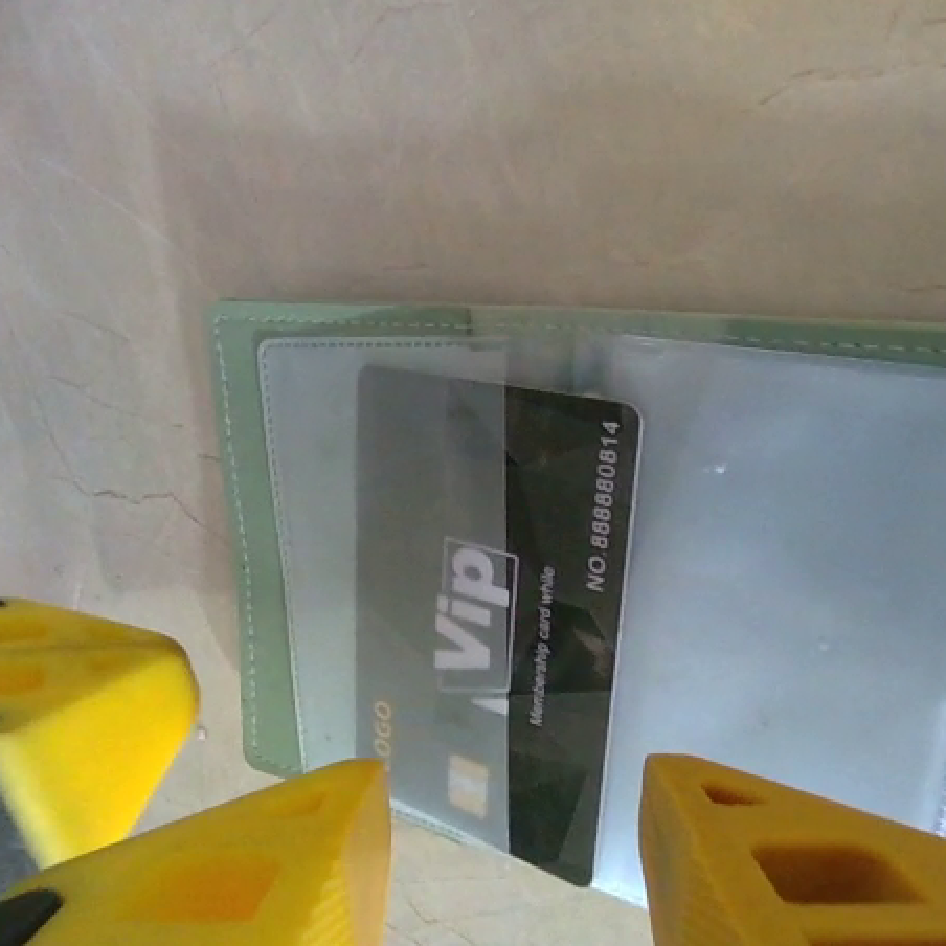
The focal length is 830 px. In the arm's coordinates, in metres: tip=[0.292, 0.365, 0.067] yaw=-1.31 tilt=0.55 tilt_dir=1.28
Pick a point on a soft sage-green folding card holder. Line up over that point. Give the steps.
Soft sage-green folding card holder: at (823, 595)
Going straight down, the gripper lands at: (637, 670)
Error right in the picture ~ 0.027 m
Error up in the picture ~ 0.016 m
Picture right, in the arm's axes = (cos(yaw), sin(yaw)) = (cos(-1.31), sin(-1.31)) = (0.258, -0.966)
Picture up, in the arm's axes = (-sin(yaw), cos(yaw)) = (0.966, 0.258)
Move = error right * picture right + error up * picture up = 0.027 * (0.258, -0.966) + 0.016 * (0.966, 0.258) = (0.022, -0.022) m
Goal = tip + move = (0.292, 0.365) + (0.022, -0.022) = (0.314, 0.343) m
Distance to move = sqrt(0.022**2 + (-0.022)**2) = 0.031 m
Lined up before moving (within 0.02 m)? 0.031 >= 0.02, so no
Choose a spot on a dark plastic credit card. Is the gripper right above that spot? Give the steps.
Dark plastic credit card: at (509, 616)
Going straight down, the gripper lands at: (637, 670)
Error right in the picture ~ -0.022 m
Error up in the picture ~ 0.005 m
Picture right, in the arm's axes = (cos(yaw), sin(yaw)) = (cos(-1.31), sin(-1.31)) = (0.258, -0.966)
Picture up, in the arm's axes = (-sin(yaw), cos(yaw)) = (0.966, 0.258)
Move = error right * picture right + error up * picture up = -0.022 * (0.258, -0.966) + 0.005 * (0.966, 0.258) = (-0.001, 0.023) m
Goal = tip + move = (0.292, 0.365) + (-0.001, 0.023) = (0.291, 0.388) m
Distance to move = sqrt((-0.001)**2 + 0.023**2) = 0.023 m
Lined up (within 0.02 m)? 0.023 >= 0.02, so no
